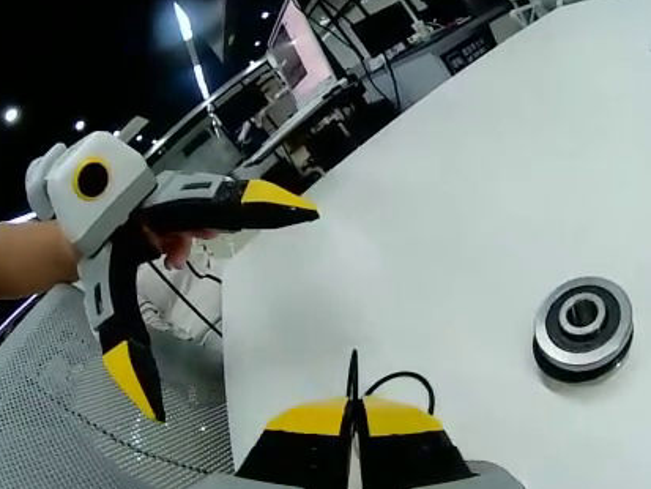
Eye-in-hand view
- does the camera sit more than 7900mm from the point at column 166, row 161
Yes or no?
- no
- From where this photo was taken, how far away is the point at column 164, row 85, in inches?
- 149.7in
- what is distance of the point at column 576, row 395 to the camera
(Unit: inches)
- 3.6in
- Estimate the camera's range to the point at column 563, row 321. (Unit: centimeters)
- 10.1cm
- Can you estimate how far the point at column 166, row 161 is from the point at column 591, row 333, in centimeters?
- 539.2cm
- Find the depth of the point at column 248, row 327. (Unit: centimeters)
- 32.7cm
